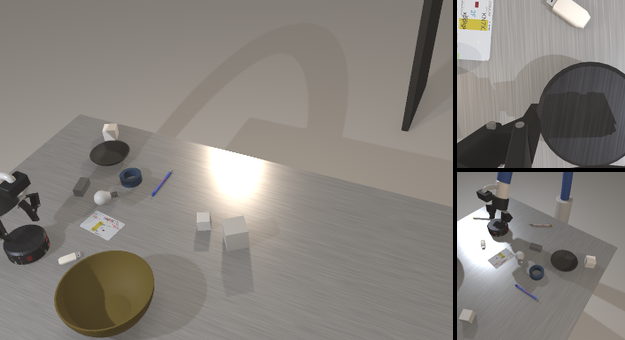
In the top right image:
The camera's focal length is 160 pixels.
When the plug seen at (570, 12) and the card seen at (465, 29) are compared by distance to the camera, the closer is the plug.
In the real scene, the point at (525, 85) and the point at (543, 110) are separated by 4.7 cm, point to point.
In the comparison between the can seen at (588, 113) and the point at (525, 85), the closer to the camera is the can seen at (588, 113).
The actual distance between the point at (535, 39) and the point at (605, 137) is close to 11.2 cm.
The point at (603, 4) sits 15.3 cm from the camera.
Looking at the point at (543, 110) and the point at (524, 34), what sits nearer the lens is the point at (543, 110).
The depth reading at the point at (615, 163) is 15.2 cm.
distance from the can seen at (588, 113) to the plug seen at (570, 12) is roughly 9.5 cm
